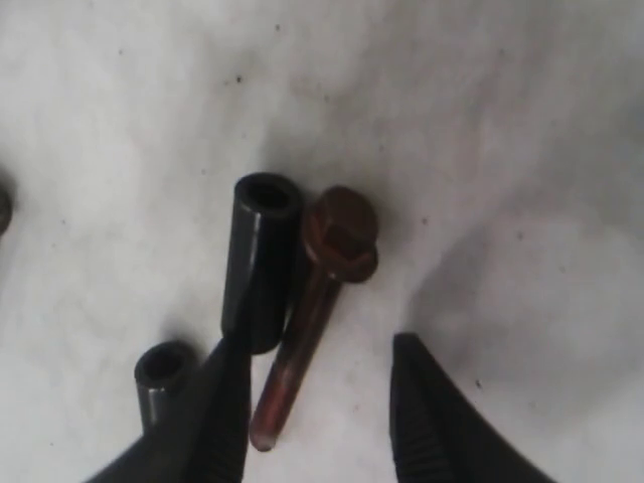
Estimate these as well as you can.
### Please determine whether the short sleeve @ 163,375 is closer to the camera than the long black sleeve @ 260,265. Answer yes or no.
no

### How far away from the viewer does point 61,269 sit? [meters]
approximately 0.135 m

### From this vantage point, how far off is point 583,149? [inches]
approximately 3.7 in

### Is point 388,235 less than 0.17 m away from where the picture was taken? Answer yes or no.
yes

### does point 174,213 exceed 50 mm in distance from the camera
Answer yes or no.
yes

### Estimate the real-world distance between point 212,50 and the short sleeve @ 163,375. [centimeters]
approximately 7.9 cm

